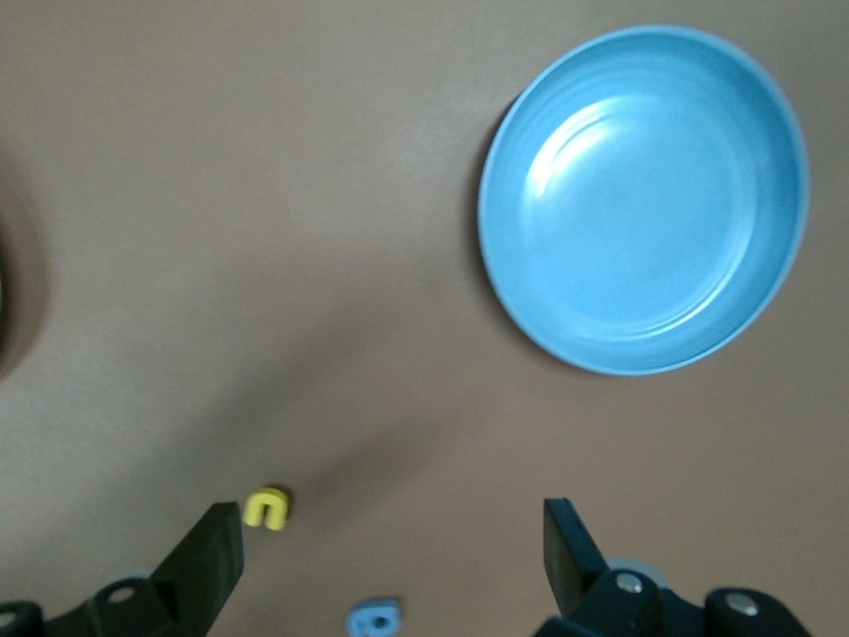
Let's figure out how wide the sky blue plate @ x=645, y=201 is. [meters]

~0.197 meters

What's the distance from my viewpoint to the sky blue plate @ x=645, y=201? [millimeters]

~315 millimeters

